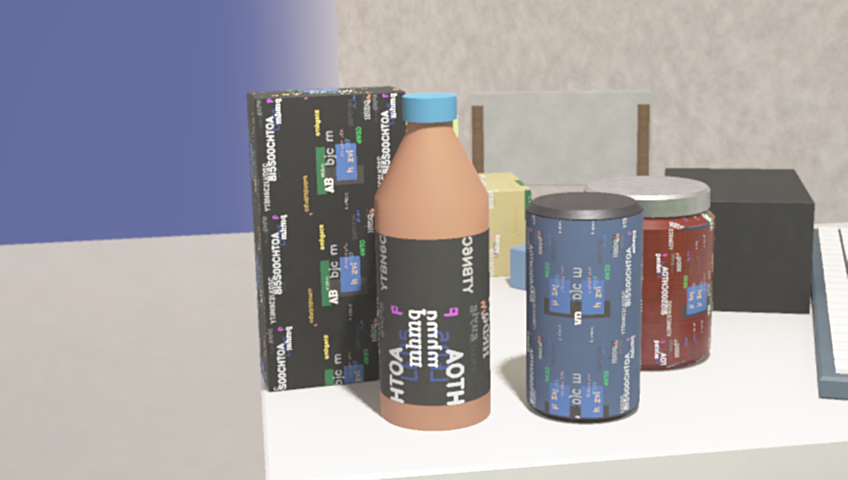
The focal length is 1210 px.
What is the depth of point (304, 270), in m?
0.732
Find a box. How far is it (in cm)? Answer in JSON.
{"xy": [319, 229], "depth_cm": 72.9}
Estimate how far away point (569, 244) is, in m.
0.656
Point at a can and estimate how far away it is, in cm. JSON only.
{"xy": [583, 305], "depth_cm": 66.2}
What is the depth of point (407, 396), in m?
0.673
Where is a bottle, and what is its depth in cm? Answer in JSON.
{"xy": [433, 276], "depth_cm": 65.4}
